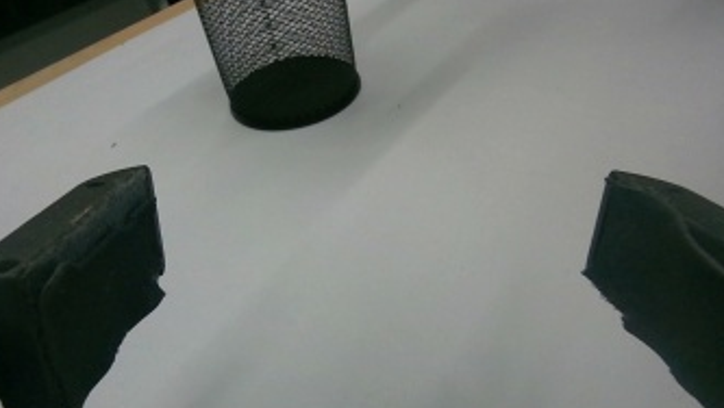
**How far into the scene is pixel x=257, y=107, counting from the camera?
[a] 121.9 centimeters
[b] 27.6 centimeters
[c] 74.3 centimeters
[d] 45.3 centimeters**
b

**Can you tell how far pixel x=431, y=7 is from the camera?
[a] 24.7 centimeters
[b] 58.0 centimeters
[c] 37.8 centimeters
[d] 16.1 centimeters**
c

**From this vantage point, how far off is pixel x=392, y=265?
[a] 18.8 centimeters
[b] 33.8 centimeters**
a

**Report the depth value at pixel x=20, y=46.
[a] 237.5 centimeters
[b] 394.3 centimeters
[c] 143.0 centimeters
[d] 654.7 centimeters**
c

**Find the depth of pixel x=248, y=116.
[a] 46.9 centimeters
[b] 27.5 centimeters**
b

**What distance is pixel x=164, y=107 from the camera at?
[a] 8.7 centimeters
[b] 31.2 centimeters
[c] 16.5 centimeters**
b

